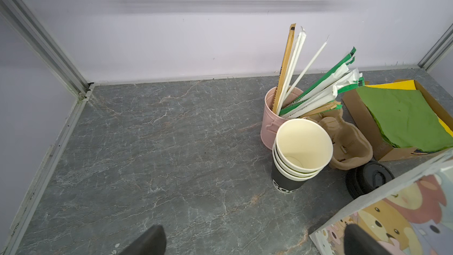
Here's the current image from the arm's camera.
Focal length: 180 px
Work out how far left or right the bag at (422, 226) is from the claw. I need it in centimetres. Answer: Right by 13.5 centimetres.
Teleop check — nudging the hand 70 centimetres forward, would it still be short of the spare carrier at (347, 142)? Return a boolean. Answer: False
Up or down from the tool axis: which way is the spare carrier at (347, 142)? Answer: Down.
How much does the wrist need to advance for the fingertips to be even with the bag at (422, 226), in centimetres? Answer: 3.3 centimetres.
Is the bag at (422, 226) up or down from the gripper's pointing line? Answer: Down.
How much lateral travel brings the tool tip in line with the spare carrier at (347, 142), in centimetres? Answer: Right by 23.3 centimetres.
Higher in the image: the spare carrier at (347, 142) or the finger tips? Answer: The spare carrier at (347, 142).
